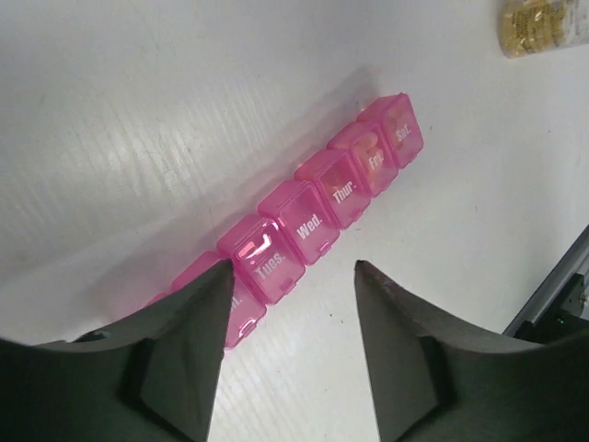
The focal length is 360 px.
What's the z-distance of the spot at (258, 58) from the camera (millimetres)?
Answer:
I'd estimate 174 millimetres.
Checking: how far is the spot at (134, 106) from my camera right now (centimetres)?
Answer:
I'd say 15 centimetres.
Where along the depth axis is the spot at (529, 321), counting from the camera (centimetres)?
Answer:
I'd say 43 centimetres.
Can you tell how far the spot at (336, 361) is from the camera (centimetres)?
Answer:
It's 24 centimetres away.
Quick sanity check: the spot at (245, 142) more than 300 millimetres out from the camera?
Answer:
no
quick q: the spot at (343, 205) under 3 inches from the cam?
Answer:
no
